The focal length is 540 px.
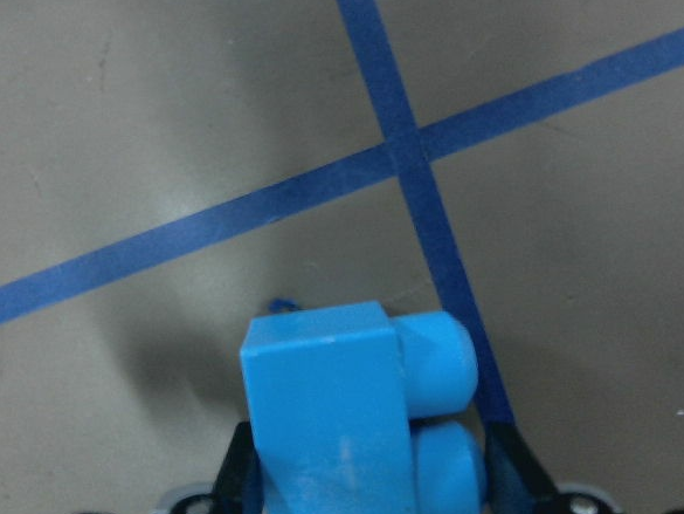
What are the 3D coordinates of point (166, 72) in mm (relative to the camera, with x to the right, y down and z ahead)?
(-48, -50, 146)

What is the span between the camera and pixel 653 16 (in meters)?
0.152

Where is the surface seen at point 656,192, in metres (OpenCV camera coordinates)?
(0.092, -0.019, 0.160)

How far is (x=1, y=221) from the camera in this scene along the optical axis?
0.490ft

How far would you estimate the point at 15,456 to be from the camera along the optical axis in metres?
0.159

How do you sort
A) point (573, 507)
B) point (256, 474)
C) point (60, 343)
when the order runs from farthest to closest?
1. point (60, 343)
2. point (256, 474)
3. point (573, 507)

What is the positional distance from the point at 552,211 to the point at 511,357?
45 millimetres

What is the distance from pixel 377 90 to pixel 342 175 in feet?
0.083

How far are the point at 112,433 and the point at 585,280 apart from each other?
0.147 m

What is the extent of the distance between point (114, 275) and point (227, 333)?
0.036 meters

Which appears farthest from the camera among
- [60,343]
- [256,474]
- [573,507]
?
[60,343]

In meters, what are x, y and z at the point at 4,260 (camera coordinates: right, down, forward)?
(-0.095, 0.001, 0.151)

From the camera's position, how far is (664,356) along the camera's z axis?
16.7cm

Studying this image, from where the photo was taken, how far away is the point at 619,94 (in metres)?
0.155

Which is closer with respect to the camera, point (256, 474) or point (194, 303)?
point (256, 474)

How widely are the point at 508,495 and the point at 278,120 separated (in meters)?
0.114

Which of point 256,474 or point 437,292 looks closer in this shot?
point 256,474

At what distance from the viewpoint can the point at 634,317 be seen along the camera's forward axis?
0.541ft

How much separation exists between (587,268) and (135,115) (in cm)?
13.7

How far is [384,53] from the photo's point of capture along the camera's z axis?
5.87 inches

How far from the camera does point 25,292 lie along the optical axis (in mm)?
152

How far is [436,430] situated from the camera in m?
0.146
